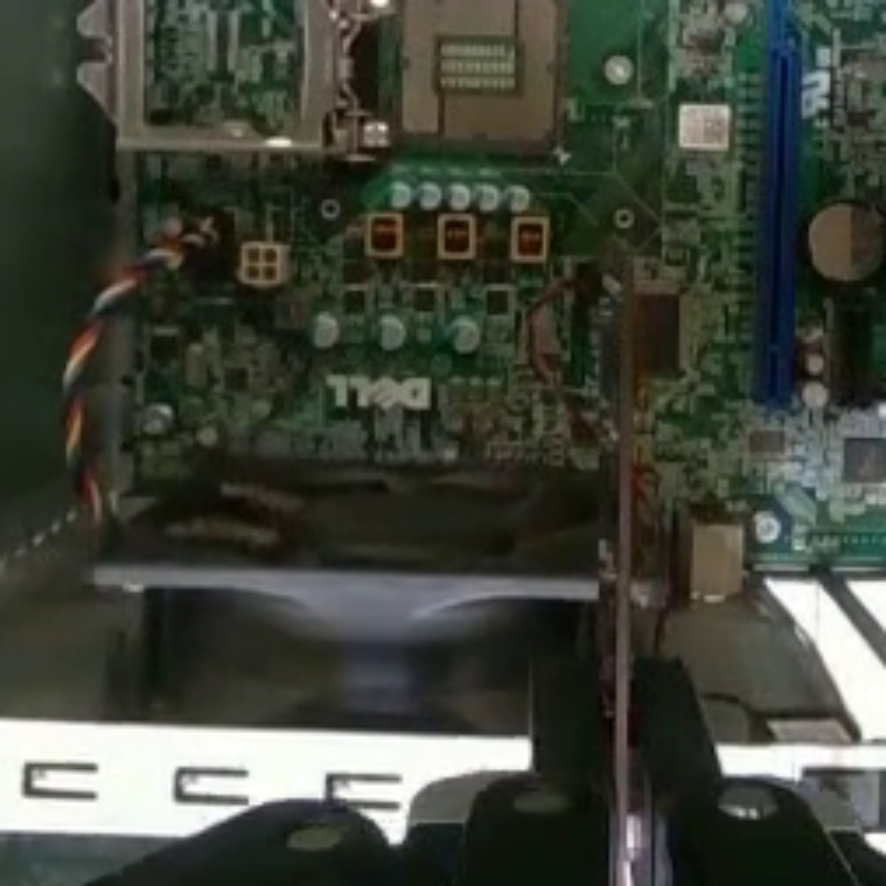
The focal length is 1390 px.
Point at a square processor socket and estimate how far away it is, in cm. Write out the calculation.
Pixel: (481, 47)
Edges: (402, 64), (560, 69)
Size in pixels = sqrt((560 - 402)**2 + (69 - 64)**2) = 158 px
Actual size ~ 4.0 cm
Distance = focal length * actual size / size in pixels = 1390 * 4.0 / 158 = 35.2 cm
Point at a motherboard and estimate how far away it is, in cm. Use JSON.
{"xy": [712, 190], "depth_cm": 35.2}
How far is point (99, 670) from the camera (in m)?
0.234
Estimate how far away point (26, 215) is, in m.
0.296
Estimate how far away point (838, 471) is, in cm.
35.5
